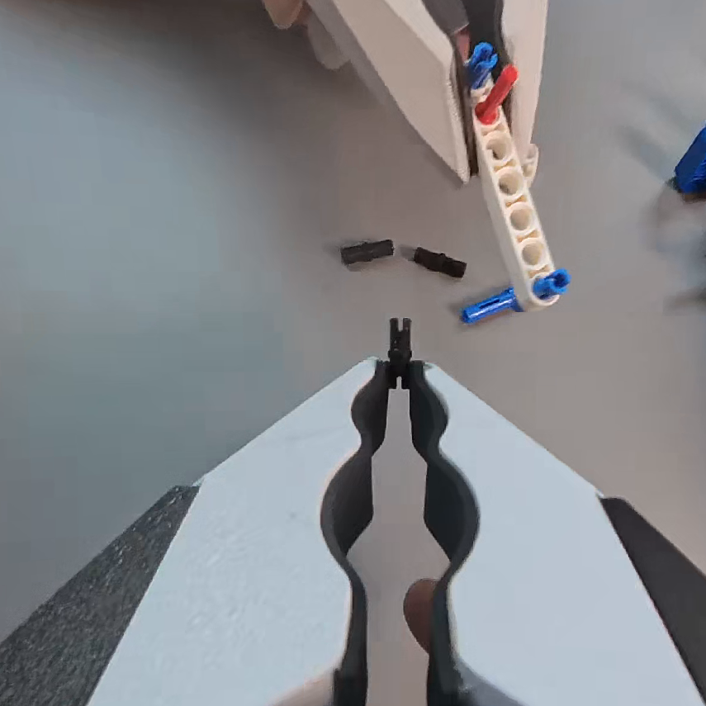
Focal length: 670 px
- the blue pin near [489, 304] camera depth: 0.200 m.
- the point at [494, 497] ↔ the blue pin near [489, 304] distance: 0.115 m.
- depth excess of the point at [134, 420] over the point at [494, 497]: 0.100 m.
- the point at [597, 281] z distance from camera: 0.208 m.
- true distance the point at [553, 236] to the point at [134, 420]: 0.140 m.
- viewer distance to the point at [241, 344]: 0.201 m.
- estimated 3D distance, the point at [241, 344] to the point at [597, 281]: 0.112 m.
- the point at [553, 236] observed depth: 0.216 m.
